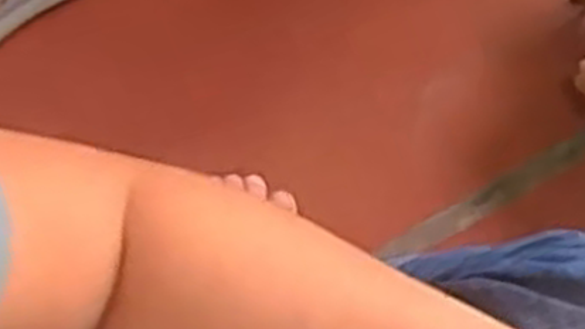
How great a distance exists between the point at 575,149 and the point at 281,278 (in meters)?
0.441

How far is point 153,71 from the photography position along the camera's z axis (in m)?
0.802

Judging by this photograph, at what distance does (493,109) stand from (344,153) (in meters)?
0.110

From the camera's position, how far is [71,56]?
79.8 cm

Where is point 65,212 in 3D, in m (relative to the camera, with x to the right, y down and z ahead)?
(-0.070, 0.015, 0.360)

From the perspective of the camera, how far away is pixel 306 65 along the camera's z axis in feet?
2.647

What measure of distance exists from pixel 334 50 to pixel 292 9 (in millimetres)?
45

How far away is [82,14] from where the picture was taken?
80.7cm

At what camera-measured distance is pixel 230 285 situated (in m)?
0.364

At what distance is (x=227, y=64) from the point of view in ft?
2.639

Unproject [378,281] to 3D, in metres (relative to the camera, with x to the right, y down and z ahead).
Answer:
(0.029, 0.039, 0.370)

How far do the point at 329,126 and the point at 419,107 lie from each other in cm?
6.6

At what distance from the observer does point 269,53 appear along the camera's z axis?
2.655 feet

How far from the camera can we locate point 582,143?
757 mm

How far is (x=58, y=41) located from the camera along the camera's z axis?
801mm

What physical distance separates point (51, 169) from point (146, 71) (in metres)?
0.441

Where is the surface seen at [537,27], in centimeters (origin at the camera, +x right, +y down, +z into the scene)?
(17.9, -10.0, 79.7)
